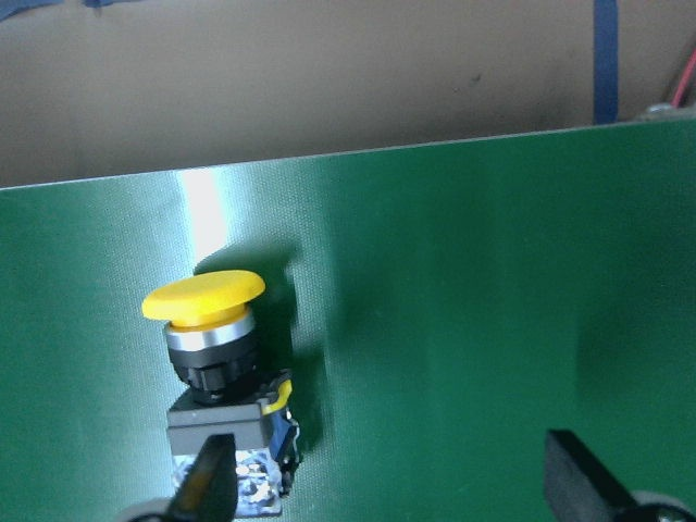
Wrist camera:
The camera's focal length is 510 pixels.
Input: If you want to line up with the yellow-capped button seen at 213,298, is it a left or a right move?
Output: Left.
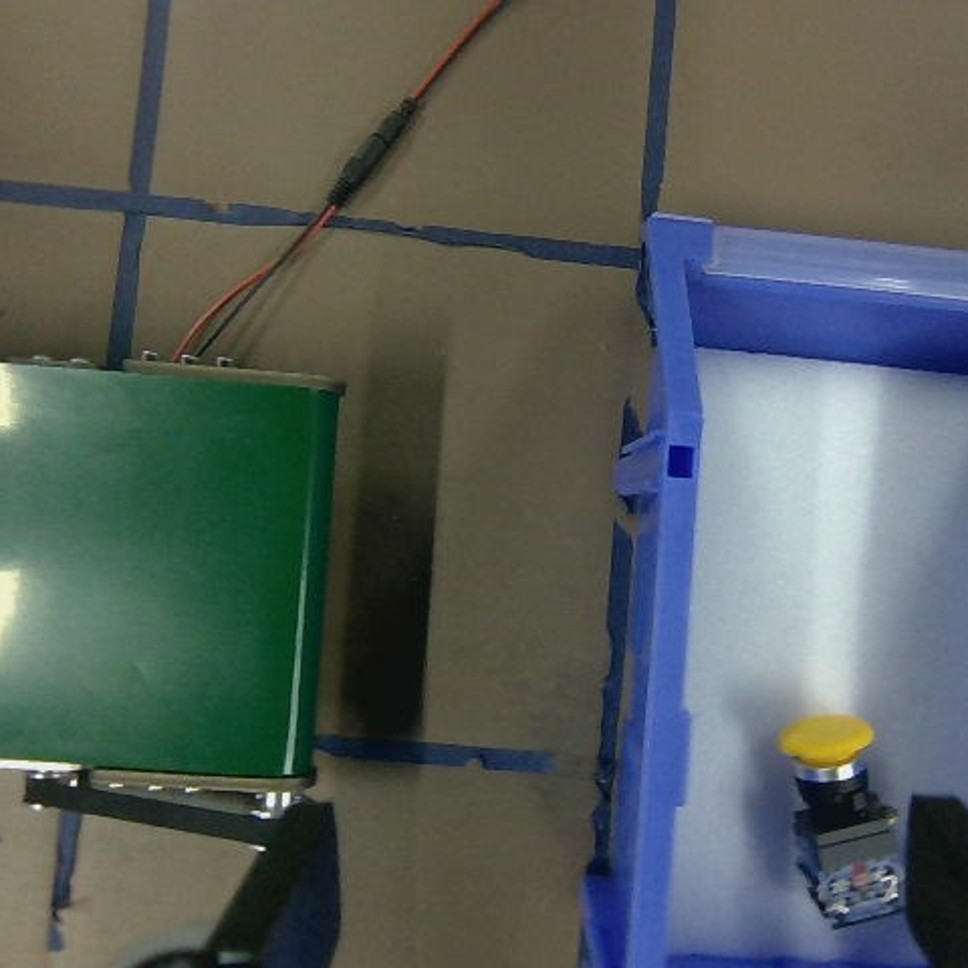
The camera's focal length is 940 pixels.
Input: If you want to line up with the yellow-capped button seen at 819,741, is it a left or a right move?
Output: Right.
